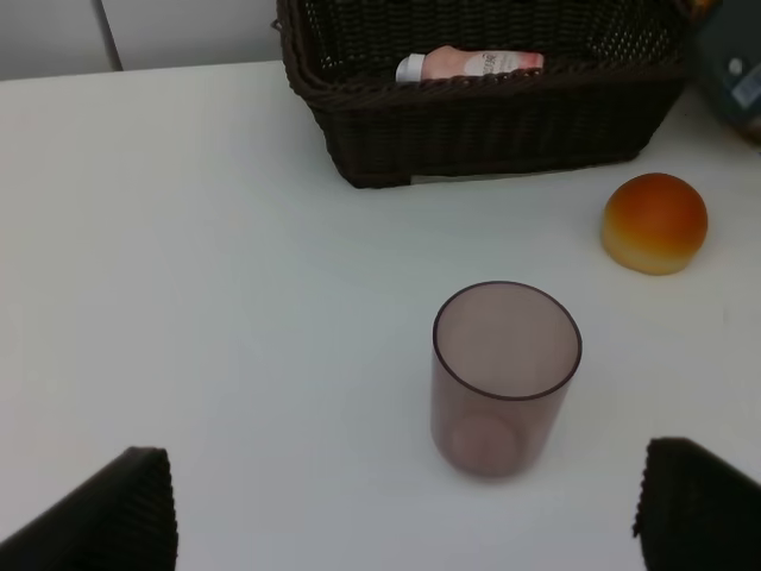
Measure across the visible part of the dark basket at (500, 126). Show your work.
Actual span ≈ 25.4 cm
Edge pixels: (296, 94), (680, 94)
Span in pixels = 680 - 296 = 384 px
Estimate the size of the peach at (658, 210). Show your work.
Actual span ≈ 6.5 cm
Edge pixels: (638, 272), (671, 175)
Span in pixels = sqrt((671 - 638)^2 + (272 - 175)^2) = 102 px
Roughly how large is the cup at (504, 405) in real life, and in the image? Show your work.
Actual span ≈ 10.3 cm
Edge pixels: (503, 478), (508, 283)
Span in pixels = sqrt((508 - 503)^2 + (478 - 283)^2) = 195 px
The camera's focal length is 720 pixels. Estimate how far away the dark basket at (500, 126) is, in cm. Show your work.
Depth = focal length * actual span / span in pixels = 720 * 25.4 / 384 = 47.6 cm
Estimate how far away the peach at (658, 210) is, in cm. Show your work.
Depth = focal length * actual span / span in pixels = 720 * 6.5 / 102 = 45.9 cm
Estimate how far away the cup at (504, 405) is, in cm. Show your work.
Depth = focal length * actual span / span in pixels = 720 * 10.3 / 195 = 38.0 cm
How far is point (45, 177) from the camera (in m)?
0.55
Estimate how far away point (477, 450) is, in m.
0.36
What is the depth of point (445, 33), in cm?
61.9
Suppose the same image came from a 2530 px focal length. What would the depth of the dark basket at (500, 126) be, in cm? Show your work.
Depth = focal length * actual span / span in pixels = 2530 * 25.4 / 384 = 167.3 cm
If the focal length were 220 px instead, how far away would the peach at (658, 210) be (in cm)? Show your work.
Depth = focal length * actual span / span in pixels = 220 * 6.5 / 102 = 14.0 cm
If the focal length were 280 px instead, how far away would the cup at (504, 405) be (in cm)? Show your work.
Depth = focal length * actual span / span in pixels = 280 * 10.3 / 195 = 14.8 cm
